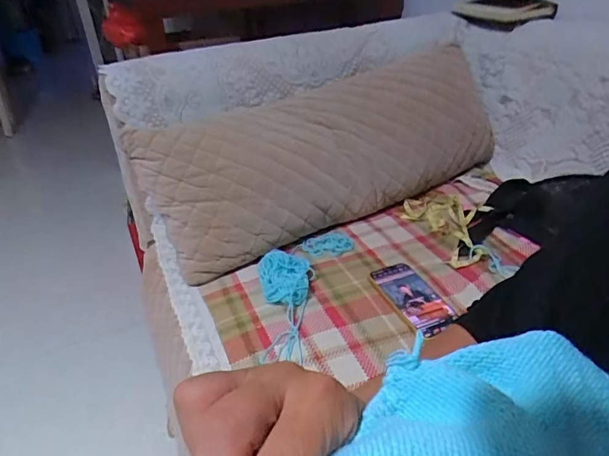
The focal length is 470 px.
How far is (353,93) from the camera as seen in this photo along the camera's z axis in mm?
1037

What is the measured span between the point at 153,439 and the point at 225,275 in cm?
50.7

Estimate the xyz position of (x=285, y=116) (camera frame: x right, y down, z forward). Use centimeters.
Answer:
(-3.5, -21.2, 90.3)

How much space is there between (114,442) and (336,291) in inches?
25.28

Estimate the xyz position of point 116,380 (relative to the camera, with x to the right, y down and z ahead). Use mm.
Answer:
(-457, 371, 1150)

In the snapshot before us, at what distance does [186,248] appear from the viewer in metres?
0.762

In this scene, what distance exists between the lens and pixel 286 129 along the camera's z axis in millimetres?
876

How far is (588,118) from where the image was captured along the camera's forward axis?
931 mm

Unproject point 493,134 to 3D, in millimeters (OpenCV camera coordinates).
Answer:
(439, -218, 1100)

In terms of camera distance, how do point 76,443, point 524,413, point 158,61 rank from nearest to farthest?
point 524,413
point 158,61
point 76,443

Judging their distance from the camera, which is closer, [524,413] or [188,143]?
[524,413]

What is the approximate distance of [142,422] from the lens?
1063 millimetres

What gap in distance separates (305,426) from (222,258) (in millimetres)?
612

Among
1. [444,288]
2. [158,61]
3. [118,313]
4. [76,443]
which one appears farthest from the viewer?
[118,313]

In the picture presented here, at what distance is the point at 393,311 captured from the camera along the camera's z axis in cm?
71.4

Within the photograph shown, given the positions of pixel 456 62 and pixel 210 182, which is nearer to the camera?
pixel 210 182

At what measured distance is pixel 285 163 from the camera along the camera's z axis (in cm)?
84.2

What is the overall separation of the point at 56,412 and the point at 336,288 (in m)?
0.721

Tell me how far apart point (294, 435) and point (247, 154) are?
0.668 metres

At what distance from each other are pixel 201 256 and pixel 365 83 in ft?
1.899

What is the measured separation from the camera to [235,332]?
677 mm

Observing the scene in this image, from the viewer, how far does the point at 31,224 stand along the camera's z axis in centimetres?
151.3
